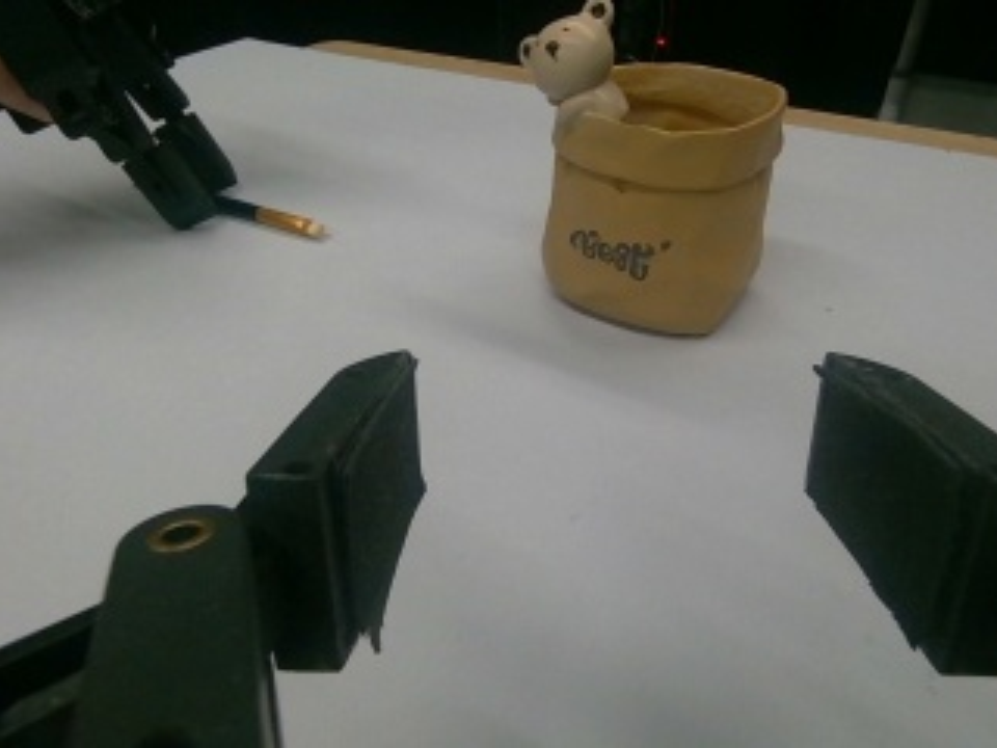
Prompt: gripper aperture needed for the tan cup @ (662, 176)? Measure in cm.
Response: 7.3 cm

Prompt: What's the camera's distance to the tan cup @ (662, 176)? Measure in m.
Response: 0.210 m

